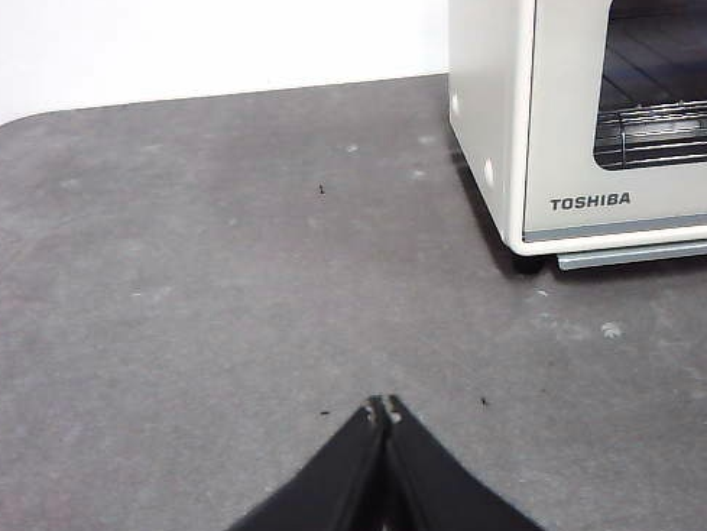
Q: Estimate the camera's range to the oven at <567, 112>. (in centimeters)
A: Approximately 30.8 centimeters.
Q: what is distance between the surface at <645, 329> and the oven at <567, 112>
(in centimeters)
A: Approximately 11.5 centimeters.
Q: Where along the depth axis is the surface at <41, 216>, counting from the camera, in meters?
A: Its depth is about 0.506 meters.
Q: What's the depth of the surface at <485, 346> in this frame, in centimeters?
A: Close to 32.3 centimeters.
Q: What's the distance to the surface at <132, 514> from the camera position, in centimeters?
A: About 26.1 centimeters from the camera.
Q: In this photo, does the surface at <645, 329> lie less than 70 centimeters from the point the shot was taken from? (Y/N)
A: Y
